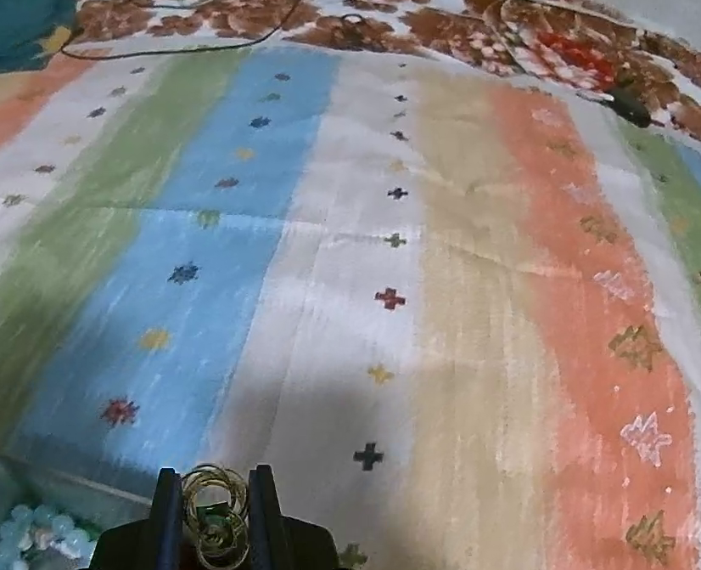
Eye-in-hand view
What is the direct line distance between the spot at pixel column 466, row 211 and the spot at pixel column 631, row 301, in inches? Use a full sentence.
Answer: The spot at pixel column 631, row 301 lies at a distance from the spot at pixel column 466, row 211 of about 6.1 in.
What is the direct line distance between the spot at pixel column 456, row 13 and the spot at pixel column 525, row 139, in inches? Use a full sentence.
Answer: The spot at pixel column 525, row 139 lies at a distance from the spot at pixel column 456, row 13 of about 15.0 in.
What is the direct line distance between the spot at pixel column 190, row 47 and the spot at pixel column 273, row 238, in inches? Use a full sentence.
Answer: The spot at pixel column 273, row 238 lies at a distance from the spot at pixel column 190, row 47 of about 17.8 in.
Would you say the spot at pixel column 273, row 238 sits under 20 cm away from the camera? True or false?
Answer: false
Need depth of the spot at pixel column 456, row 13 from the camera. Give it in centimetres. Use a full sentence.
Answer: Relative to the camera, the spot at pixel column 456, row 13 sits at a depth of 79.1 cm.
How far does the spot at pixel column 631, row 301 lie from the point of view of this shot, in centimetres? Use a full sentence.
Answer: The z-distance from the camera to the spot at pixel column 631, row 301 is 38.1 cm.
